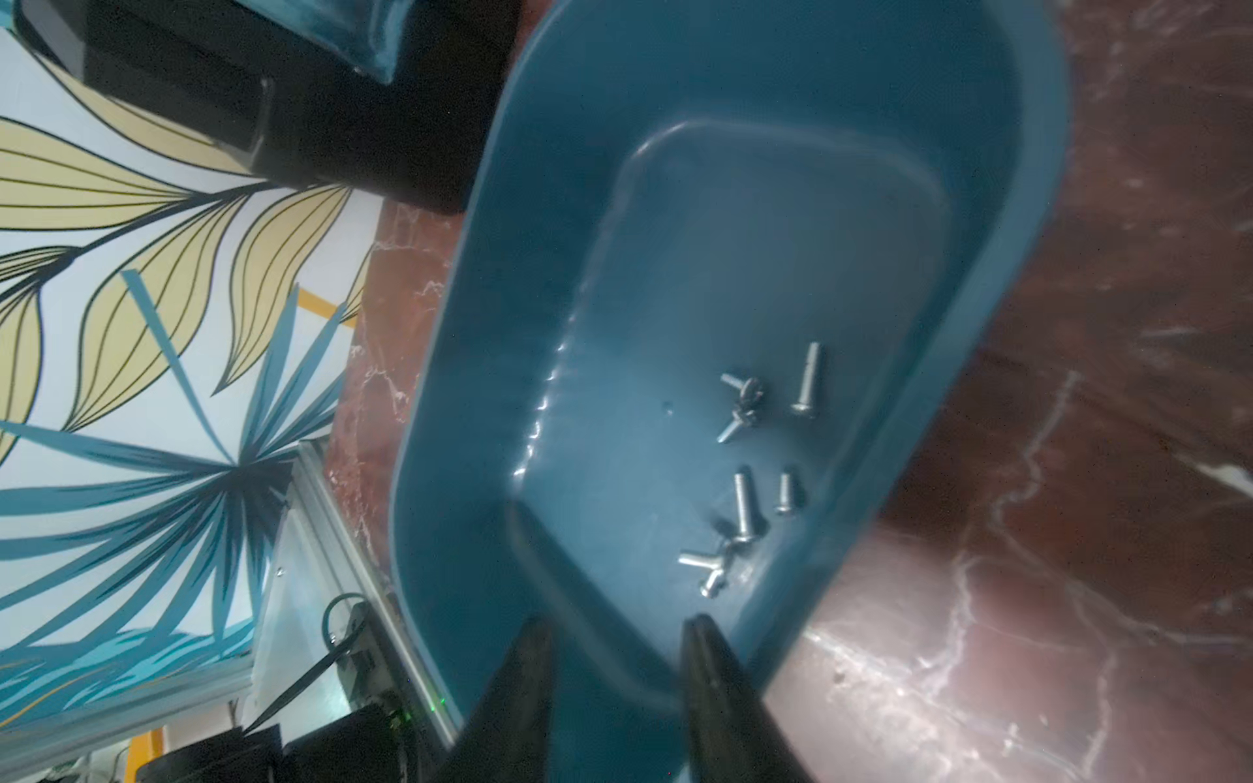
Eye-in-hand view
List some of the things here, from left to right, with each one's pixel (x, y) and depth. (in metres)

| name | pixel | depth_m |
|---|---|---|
| silver metal screw | [716, 566] | 0.168 |
| blue plastic bin | [722, 267] | 0.173 |
| silver metal screw | [746, 533] | 0.159 |
| silver metal screw | [751, 390] | 0.160 |
| silver metal screw | [787, 505] | 0.151 |
| silver metal screw | [804, 406] | 0.147 |

